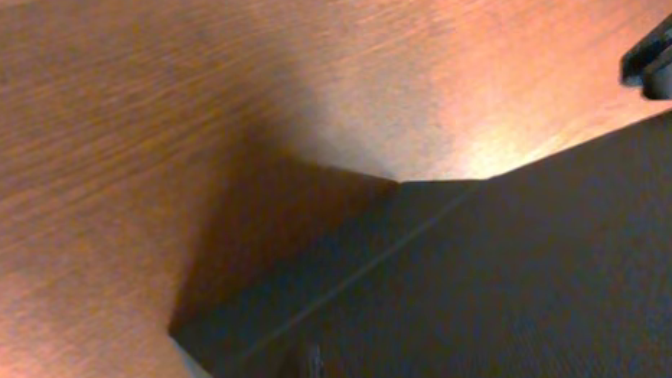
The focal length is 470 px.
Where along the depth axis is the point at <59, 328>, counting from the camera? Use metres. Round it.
0.24

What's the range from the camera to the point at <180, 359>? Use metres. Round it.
0.27

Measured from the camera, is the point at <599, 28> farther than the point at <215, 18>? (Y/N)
Y

